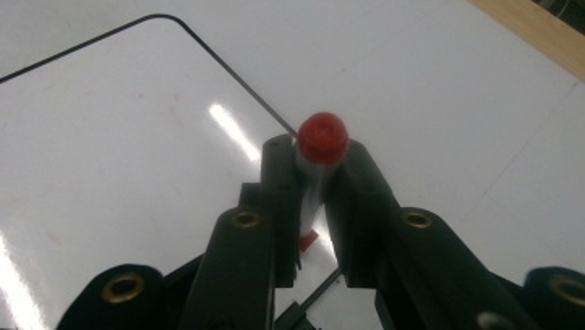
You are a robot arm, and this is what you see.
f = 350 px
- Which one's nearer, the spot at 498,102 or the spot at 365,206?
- the spot at 365,206
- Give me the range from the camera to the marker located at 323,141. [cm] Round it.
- 8 centimeters
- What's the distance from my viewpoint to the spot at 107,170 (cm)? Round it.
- 18 centimeters
